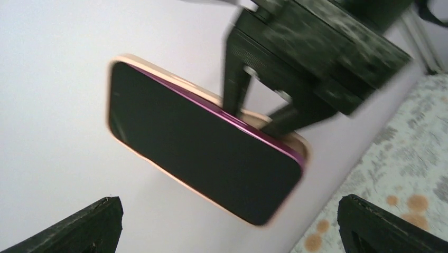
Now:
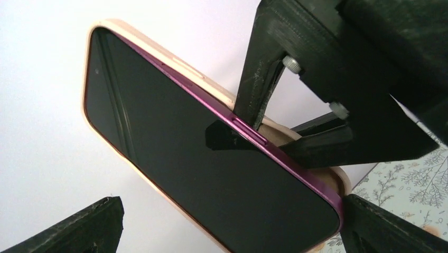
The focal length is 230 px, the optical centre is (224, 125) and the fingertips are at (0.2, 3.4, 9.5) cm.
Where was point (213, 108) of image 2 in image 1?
[206, 106]
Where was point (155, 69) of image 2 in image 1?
[161, 86]
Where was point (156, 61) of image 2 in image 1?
[161, 80]
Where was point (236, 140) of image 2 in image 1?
[225, 127]
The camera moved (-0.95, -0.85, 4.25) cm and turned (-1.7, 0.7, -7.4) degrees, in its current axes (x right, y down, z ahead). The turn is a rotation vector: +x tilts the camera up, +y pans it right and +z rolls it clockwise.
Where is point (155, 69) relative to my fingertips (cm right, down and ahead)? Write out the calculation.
Same point in image 1: (161, 86)
Lens distortion: small
With the camera's turn undone = (161, 86) rotated by (1.7, -0.7, 7.4) degrees = (164, 71)
Shift in x = 164 − 155 = 9 px, too small to triangulate
Depth by eye ≈ 10.4 cm
Right of the camera = (x − centre x) × depth / focal length = (155 − 224) × 10.4 / 230 = -3.1 cm
Down from the camera = (y − centre y) × depth / focal length = (69 − 125) × 10.4 / 230 = -2.5 cm
Offset = (right, down, depth) − fingertips = (-3.1, -2.5, 10.4) − (0.2, 3.4, 9.5) = (-3.3, -5.9, 0.9) cm
Would closing now pinch that exact spot? no
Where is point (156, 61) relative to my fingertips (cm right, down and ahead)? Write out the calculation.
Same point in image 1: (161, 80)
Lens distortion: small
With the camera's turn undone = (161, 80) rotated by (1.7, -0.7, 7.4) degrees = (164, 65)
Shift in x = 164 − 156 = 8 px, too small to triangulate
Depth by eye ≈ 10.3 cm
Right of the camera = (x − centre x) × depth / focal length = (156 − 224) × 10.3 / 230 = -3.0 cm
Down from the camera = (y − centre y) × depth / focal length = (61 − 125) × 10.3 / 230 = -2.9 cm
Offset = (right, down, depth) − fingertips = (-3.0, -2.9, 10.3) − (0.2, 3.4, 9.5) = (-3.2, -6.3, 0.8) cm
Would closing now pinch that exact spot? no
